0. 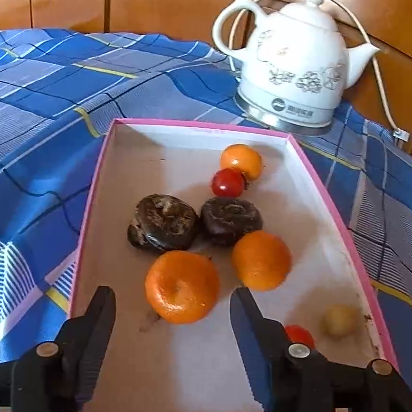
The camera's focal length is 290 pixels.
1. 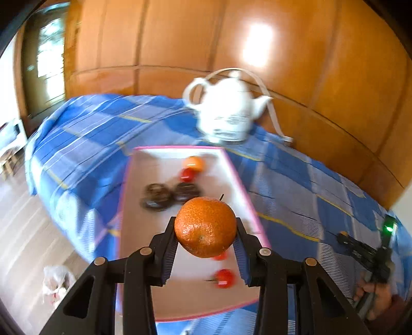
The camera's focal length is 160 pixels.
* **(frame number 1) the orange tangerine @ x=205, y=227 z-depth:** 9.4 centimetres
